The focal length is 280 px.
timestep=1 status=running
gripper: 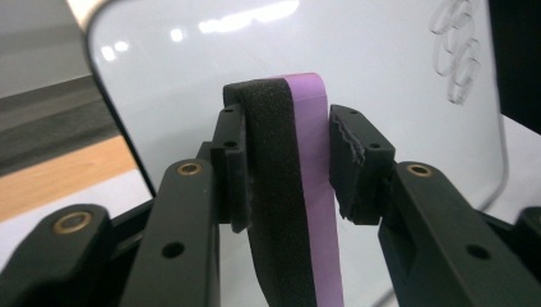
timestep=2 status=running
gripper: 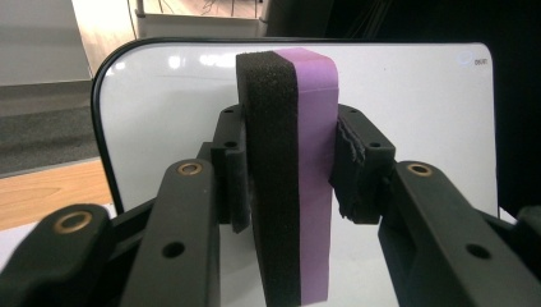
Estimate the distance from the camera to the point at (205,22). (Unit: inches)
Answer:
The estimated depth of the point at (205,22) from the camera is 62.6 inches.
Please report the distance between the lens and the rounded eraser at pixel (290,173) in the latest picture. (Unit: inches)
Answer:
The rounded eraser at pixel (290,173) in the latest picture appears at a camera distance of 4.2 inches.
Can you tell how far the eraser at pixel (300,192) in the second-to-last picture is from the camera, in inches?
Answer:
Measured from the camera, the eraser at pixel (300,192) in the second-to-last picture is 4.4 inches away.
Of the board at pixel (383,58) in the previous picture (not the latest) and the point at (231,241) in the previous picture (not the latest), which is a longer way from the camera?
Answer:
Comparing how far the board at pixel (383,58) in the previous picture (not the latest) and the point at (231,241) in the previous picture (not the latest) are from the camera, the farther is the board at pixel (383,58) in the previous picture (not the latest).
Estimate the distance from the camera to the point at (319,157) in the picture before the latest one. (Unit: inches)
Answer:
From where the picture was taken, the point at (319,157) in the picture before the latest one is about 4.5 inches away.
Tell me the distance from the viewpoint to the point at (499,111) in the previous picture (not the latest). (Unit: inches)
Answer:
The camera is separated from the point at (499,111) in the previous picture (not the latest) by 13.7 inches.
